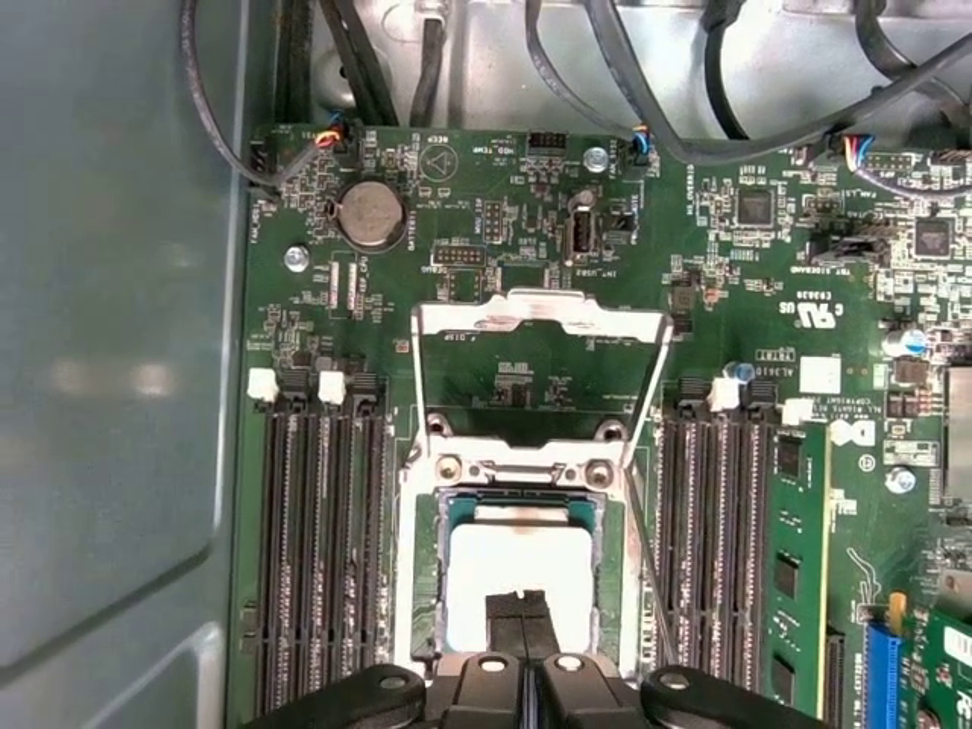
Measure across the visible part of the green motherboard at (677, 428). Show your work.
True size: about 22.6 cm
Edges: (240, 428), (959, 428)
Size in the image = 959 - 240 = 719 px
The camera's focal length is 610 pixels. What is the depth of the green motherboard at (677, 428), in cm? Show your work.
Depth = focal length * true size / size in the image = 610 * 22.6 / 719 = 19.2 cm
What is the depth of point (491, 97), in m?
0.208
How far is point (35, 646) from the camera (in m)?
0.109
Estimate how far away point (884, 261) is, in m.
0.191
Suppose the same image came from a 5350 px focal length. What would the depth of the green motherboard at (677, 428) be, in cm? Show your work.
Depth = focal length * true size / size in the image = 5350 * 22.6 / 719 = 168.2 cm
